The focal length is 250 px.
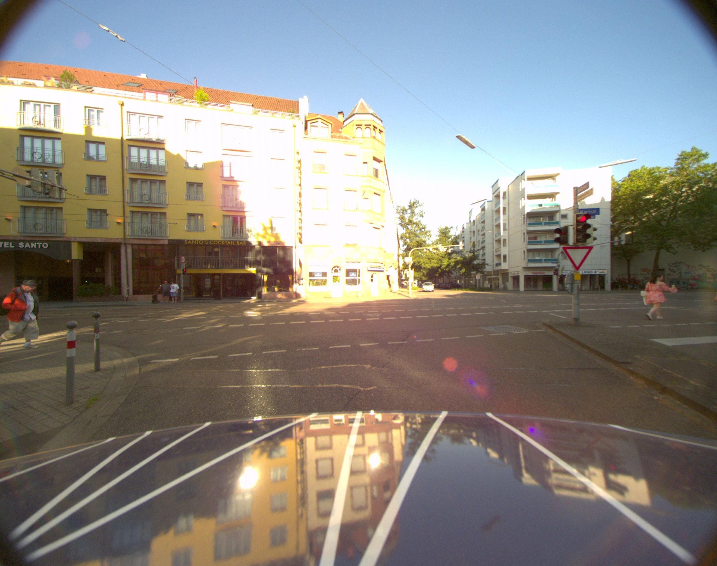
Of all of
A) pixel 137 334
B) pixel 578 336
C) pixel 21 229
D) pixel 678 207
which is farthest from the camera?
pixel 678 207

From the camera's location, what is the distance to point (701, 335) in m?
7.17

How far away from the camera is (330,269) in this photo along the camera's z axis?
2465cm

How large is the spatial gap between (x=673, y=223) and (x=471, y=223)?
35.3 metres

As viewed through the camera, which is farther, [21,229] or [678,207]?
[678,207]

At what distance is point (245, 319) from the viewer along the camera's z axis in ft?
36.1

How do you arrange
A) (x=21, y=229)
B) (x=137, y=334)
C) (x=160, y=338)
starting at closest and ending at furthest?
(x=160, y=338), (x=137, y=334), (x=21, y=229)

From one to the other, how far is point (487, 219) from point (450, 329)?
52.0 meters

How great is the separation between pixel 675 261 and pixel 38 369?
6815 centimetres

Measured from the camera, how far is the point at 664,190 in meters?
36.4

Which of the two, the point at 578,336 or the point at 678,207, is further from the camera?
the point at 678,207

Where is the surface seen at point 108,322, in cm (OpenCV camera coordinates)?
(-1061, 156, 1062)

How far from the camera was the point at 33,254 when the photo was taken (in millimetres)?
23013

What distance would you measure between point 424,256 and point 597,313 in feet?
150

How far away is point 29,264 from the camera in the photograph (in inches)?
892

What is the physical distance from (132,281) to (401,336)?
80.9 ft

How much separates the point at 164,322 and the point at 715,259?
2604 inches

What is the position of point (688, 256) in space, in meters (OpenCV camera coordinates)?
(51.62, -4.55, 39.51)

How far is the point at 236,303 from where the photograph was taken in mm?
20458

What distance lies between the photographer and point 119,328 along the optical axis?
30.4 feet

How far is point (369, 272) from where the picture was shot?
25.7m

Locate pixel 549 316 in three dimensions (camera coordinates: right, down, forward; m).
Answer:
(8.10, 1.31, 10.74)
